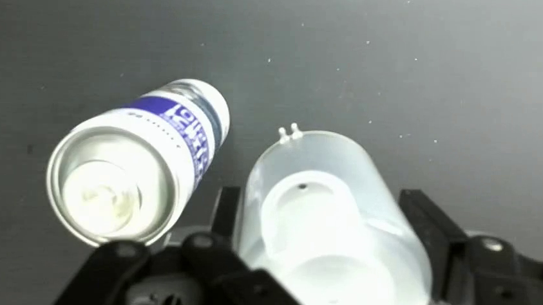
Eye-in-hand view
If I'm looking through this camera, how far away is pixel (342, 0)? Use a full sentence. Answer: The camera sees pixel (342, 0) at a depth of 13.2 inches.
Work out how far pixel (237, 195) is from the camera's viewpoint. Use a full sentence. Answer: From the lens, pixel (237, 195) is about 5.9 inches away.
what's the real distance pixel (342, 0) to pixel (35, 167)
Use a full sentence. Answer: A string stretched from pixel (342, 0) to pixel (35, 167) would measure 10.8 inches.
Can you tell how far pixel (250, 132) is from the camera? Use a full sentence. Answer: The depth of pixel (250, 132) is 14.2 inches.
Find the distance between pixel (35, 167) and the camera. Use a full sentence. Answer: Along the camera's viewing axis, pixel (35, 167) is 14.8 inches out.
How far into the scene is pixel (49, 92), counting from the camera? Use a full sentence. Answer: Pixel (49, 92) is at a depth of 14.2 inches.
